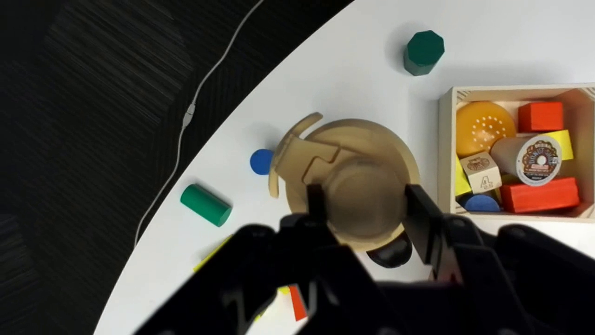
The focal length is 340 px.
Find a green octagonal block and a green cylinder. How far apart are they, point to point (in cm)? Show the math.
Green octagonal block: at (424, 51), depth ≈ 36.3 cm
Green cylinder: at (205, 205), depth ≈ 41.1 cm
Gap in the image plane ≈ 29.8 cm
Depth gap = 41.1 - 36.3 = 4.8 cm
Distance = √(gap in the image plane² + depth gap²) = √(29.8² + 4.8²) = 30.2 cm
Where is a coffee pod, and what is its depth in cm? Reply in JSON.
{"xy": [539, 160], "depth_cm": 32.6}
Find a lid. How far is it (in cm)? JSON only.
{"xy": [365, 196], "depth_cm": 15.9}
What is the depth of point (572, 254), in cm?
10.6
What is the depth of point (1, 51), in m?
1.236
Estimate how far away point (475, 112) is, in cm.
37.0
